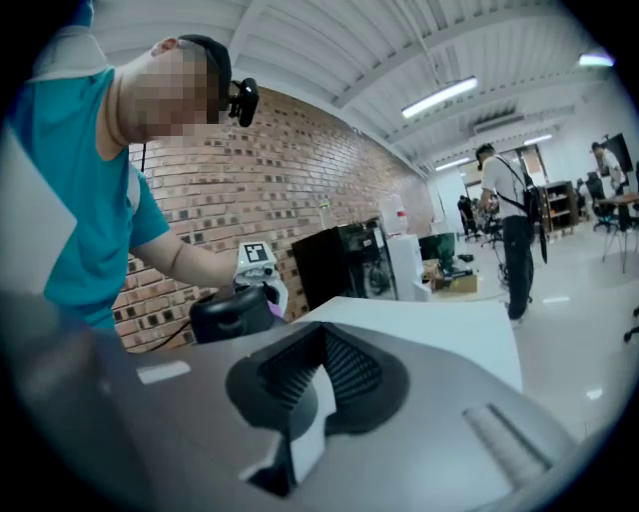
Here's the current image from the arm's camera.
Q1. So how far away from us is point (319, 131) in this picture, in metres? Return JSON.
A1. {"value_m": 1.265}

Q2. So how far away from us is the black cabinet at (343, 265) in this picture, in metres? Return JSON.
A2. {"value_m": 0.610}

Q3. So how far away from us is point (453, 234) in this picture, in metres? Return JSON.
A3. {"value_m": 2.065}

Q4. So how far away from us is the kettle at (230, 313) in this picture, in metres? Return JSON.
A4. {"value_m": 0.130}

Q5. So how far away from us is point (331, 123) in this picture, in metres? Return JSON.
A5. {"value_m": 1.423}

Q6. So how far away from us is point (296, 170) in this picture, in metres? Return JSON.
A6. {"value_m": 1.017}

